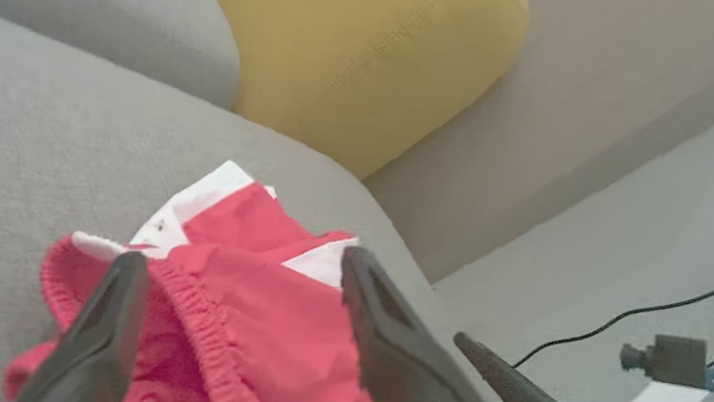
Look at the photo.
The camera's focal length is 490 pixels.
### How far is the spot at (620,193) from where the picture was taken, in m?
1.01

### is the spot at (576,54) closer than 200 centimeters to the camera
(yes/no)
Yes

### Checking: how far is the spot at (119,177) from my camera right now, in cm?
25

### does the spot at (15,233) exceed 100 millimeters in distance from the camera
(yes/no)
Yes

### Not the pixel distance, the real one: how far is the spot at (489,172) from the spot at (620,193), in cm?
28

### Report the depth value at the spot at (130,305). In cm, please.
8

